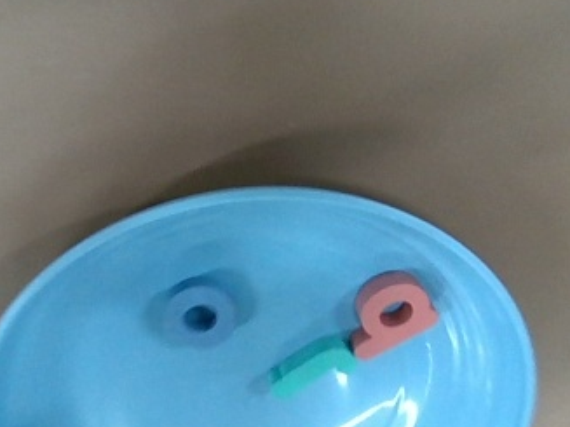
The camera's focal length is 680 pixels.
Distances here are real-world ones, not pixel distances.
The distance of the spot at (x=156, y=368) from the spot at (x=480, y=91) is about 14 cm.
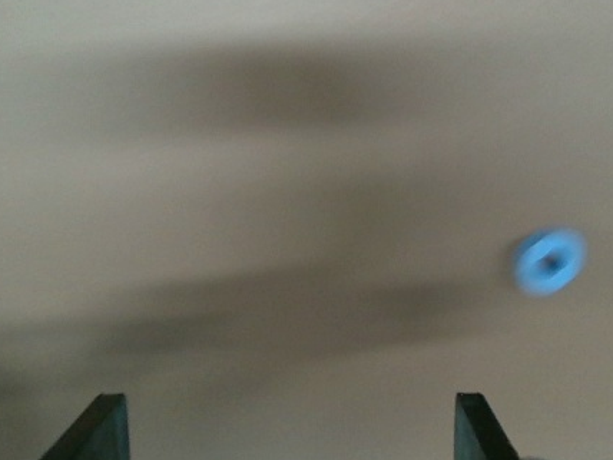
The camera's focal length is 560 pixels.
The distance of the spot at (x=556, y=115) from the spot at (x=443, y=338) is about 10 cm.
